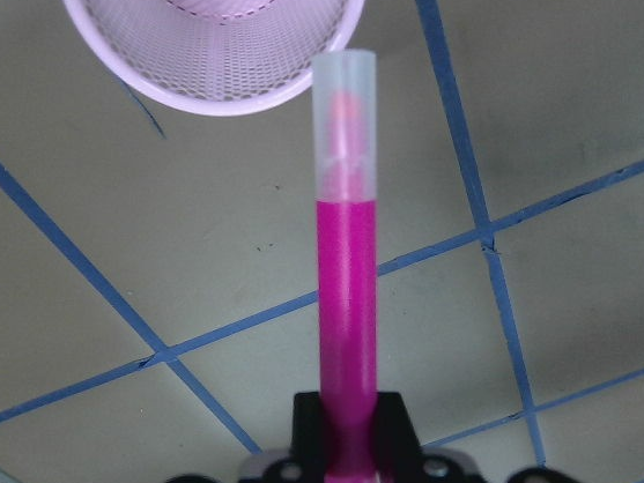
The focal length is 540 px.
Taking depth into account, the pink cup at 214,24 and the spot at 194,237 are 13.7 centimetres apart.
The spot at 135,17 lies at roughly 18.6 centimetres from the camera.
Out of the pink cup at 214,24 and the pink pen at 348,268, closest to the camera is the pink pen.
